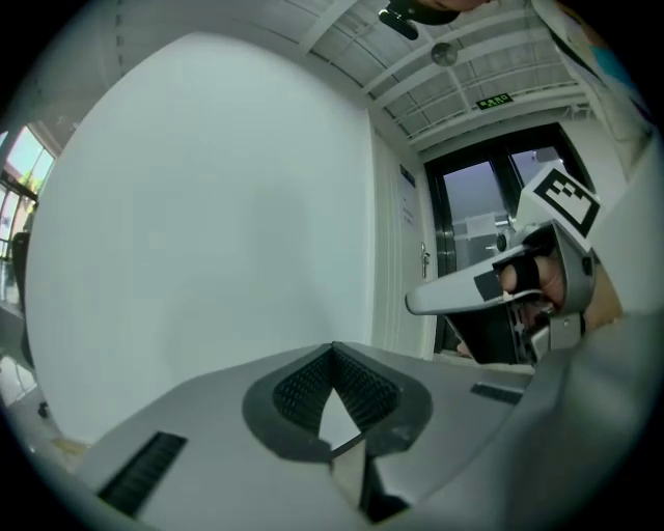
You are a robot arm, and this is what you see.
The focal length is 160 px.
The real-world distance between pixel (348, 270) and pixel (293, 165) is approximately 48.9 cm.
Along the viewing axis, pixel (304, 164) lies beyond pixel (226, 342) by 20.2 cm.
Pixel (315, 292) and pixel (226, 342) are 33.5 cm apart.
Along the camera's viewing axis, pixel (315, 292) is 57.0 cm out.
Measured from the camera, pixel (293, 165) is 54.3 cm away.
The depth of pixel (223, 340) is 36.8 cm.
